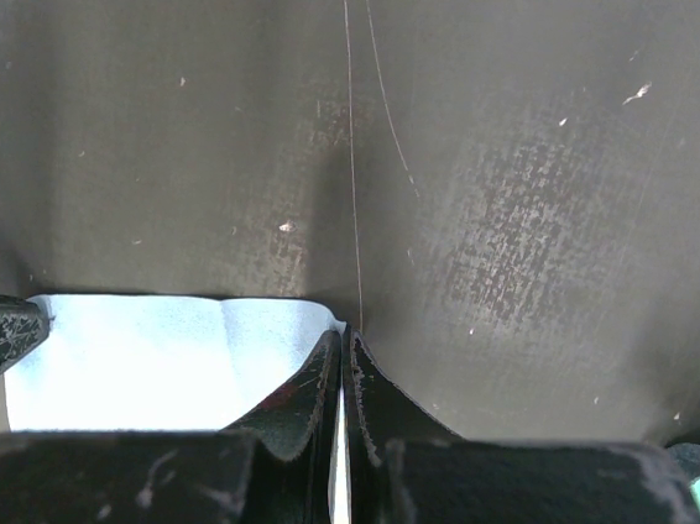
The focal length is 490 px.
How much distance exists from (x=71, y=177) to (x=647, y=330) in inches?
6.92

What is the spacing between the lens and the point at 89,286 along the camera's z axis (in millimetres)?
152

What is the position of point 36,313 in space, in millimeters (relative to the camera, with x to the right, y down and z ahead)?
(-97, 16, 149)

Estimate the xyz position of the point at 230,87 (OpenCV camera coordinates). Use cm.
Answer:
(-3.2, -4.6, 13.0)

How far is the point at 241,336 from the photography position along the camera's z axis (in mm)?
153

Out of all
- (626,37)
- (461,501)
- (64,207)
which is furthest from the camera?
(64,207)

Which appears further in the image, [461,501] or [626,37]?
[626,37]

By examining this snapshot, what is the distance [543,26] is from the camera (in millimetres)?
119

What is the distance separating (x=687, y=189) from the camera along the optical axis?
0.421ft

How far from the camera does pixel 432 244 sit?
0.139 metres

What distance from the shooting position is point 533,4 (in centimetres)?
11.7

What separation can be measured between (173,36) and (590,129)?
111mm

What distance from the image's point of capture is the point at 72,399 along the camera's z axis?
167 millimetres

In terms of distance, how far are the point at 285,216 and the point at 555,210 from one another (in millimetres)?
76

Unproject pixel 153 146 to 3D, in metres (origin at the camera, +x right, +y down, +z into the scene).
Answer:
(-0.055, -0.032, 0.136)

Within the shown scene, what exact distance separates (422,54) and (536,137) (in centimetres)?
3.7

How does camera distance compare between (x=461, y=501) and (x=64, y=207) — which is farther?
(x=64, y=207)

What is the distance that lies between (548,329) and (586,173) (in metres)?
0.047

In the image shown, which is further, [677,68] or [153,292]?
[153,292]

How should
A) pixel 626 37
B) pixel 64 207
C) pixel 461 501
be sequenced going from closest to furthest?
pixel 461 501, pixel 626 37, pixel 64 207

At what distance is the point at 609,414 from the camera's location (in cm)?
15.2

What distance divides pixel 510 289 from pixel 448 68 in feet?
0.210

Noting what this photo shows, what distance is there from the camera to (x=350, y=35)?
12.3 cm
